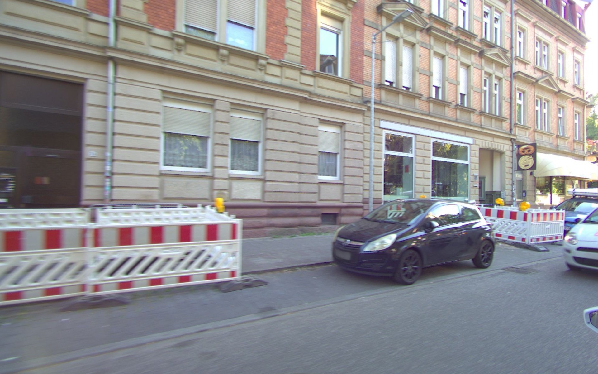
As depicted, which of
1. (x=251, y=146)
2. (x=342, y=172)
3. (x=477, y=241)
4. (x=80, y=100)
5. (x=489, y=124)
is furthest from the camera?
(x=489, y=124)

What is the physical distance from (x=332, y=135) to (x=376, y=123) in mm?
2053

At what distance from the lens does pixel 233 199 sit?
9.21 meters

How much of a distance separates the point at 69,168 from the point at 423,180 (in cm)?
1258

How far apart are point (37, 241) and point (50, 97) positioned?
15.9 feet

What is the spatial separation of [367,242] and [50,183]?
7.36 meters

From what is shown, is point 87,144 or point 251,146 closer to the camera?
point 87,144

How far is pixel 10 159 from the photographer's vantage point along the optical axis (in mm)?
6915

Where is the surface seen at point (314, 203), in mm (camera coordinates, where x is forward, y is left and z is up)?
(10611, -453, -453)

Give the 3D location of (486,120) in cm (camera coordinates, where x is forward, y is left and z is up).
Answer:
(1629, -985, 353)

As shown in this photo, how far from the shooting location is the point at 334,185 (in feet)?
36.7

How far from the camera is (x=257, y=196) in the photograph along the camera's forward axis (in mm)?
9578

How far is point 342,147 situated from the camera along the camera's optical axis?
1139 centimetres

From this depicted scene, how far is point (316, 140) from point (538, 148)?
53.7 ft

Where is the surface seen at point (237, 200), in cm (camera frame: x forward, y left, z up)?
(913, 190, -32)

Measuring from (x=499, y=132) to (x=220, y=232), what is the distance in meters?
17.0

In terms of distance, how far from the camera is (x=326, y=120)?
36.4 ft

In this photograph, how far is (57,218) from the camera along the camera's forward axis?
561 cm

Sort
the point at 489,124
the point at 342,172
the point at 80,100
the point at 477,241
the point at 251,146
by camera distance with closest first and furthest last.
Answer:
the point at 477,241
the point at 80,100
the point at 251,146
the point at 342,172
the point at 489,124

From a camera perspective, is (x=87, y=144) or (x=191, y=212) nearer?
(x=191, y=212)

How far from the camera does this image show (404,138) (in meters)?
13.7

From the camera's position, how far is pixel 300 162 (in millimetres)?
10439
